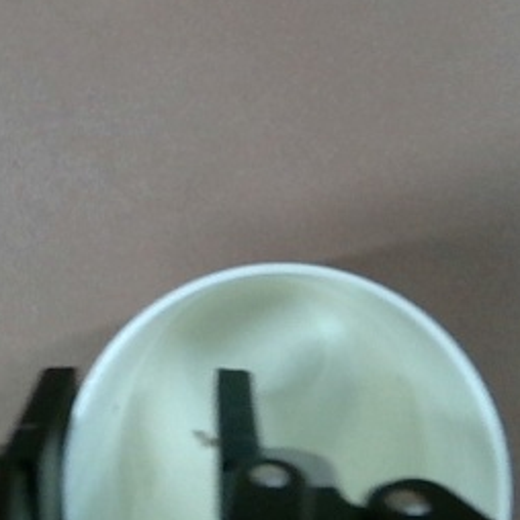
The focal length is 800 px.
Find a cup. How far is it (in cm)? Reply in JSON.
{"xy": [365, 385], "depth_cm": 18.9}
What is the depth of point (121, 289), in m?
0.224
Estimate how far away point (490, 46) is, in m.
0.220
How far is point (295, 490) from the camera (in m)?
0.116
